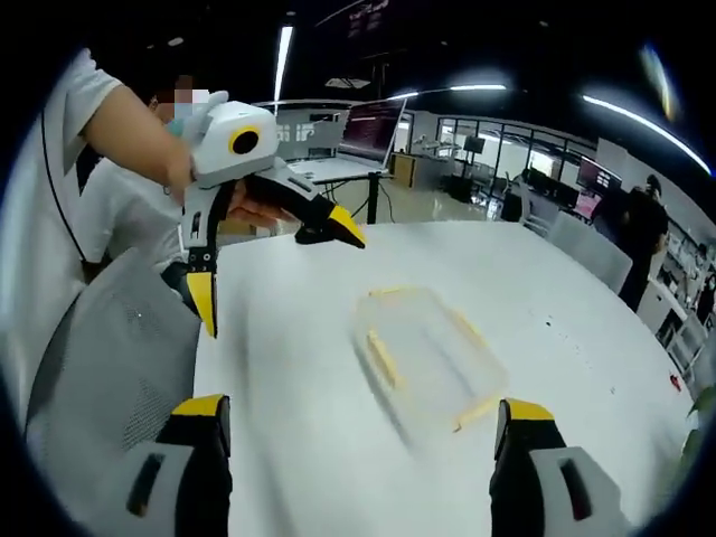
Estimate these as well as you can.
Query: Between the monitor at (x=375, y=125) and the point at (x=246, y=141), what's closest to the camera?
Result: point at (x=246, y=141)
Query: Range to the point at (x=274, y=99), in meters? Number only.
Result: 3.975
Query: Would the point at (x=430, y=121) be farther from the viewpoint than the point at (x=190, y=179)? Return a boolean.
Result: True
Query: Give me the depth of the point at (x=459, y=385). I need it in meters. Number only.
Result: 0.259
